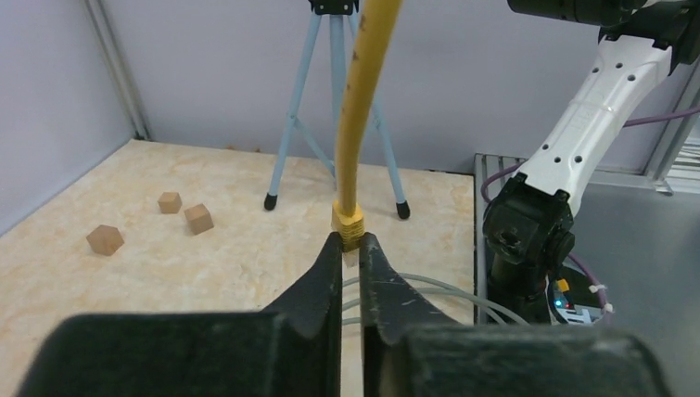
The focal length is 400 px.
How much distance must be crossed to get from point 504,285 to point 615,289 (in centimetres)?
15.0

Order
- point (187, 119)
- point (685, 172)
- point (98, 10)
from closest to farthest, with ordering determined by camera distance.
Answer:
point (685, 172) < point (98, 10) < point (187, 119)

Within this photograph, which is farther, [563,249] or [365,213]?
[365,213]

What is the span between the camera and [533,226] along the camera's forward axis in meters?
0.40

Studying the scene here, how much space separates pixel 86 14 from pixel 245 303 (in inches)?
25.34

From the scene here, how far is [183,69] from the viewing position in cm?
79.6

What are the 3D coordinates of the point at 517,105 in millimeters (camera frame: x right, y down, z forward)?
(291, -162, 688)

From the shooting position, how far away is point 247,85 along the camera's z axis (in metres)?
0.79

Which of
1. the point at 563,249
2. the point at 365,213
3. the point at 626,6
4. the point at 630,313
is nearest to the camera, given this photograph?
the point at 626,6

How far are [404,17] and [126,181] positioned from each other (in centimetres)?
56.7

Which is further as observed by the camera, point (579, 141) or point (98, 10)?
point (98, 10)

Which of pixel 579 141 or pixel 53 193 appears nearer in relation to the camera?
pixel 579 141

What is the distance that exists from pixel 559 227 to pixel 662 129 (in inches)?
16.01

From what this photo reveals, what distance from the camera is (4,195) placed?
2.102 ft

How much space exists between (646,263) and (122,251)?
729 mm

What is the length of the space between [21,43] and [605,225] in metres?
0.96

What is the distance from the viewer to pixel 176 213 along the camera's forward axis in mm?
647

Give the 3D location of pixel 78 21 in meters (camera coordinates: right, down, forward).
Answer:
(-0.501, -0.326, 0.730)

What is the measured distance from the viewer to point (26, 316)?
1.617ft

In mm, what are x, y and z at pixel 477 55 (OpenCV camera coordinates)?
(211, -236, 653)

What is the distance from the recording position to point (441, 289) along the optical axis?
49.4cm

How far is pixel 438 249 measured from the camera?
0.57 metres

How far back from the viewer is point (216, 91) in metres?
0.81
